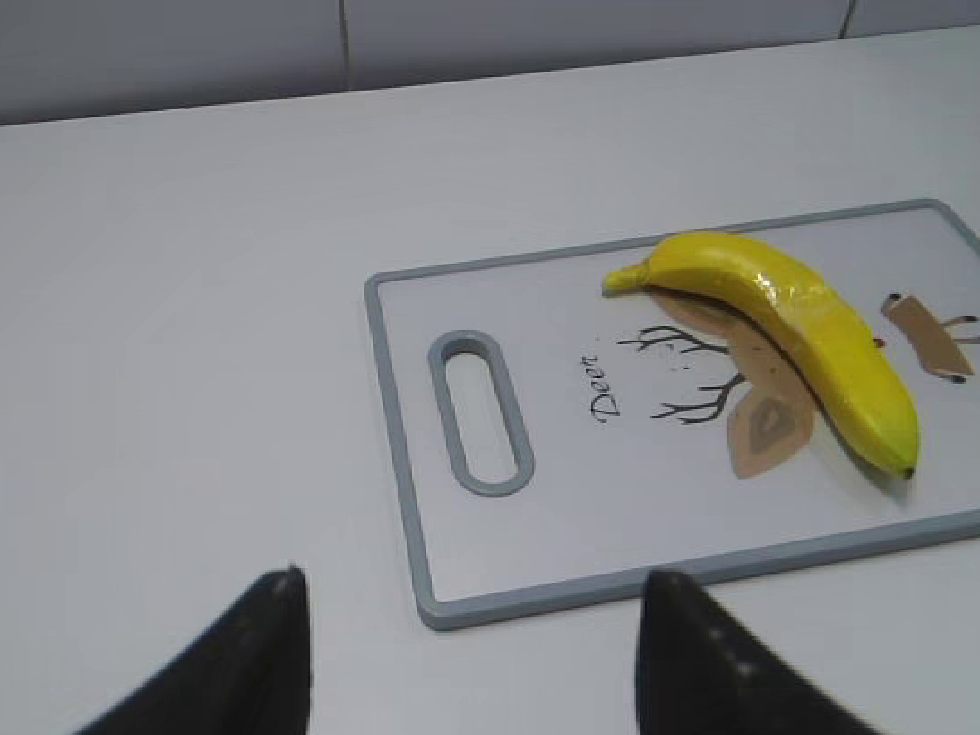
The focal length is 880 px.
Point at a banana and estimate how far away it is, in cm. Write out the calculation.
Position in the image: (735, 269)
Opposite edges: (654, 247), (916, 413)
Size in pixels = sqrt((916 - 654)^2 + (413 - 247)^2) = 310 px
True size: about 16.1 cm
Depth = focal length * true size / size in pixels = 880 * 16.1 / 310 = 45.7 cm
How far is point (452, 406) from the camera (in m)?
0.451
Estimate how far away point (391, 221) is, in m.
0.561
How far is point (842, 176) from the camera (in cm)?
57.1
